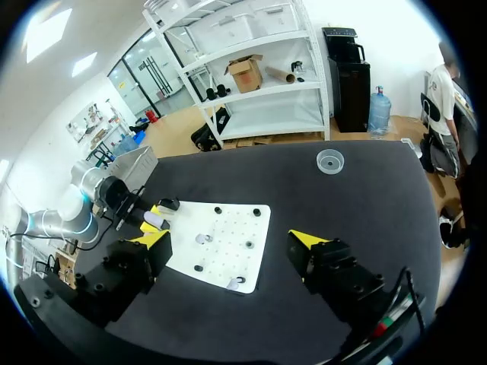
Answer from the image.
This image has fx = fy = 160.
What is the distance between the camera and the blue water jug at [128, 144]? About 2549 mm
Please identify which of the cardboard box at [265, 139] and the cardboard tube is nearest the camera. The cardboard tube
